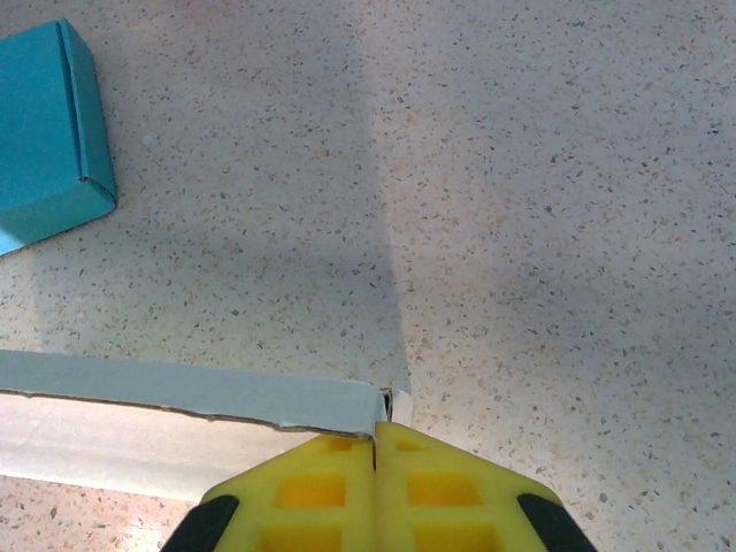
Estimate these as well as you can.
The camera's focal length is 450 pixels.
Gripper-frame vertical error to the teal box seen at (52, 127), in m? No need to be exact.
up 0.04

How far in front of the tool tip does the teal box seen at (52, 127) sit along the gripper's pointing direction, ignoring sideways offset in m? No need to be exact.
0.21

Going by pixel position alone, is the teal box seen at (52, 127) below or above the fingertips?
above

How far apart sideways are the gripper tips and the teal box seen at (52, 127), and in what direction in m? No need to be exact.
left 0.19

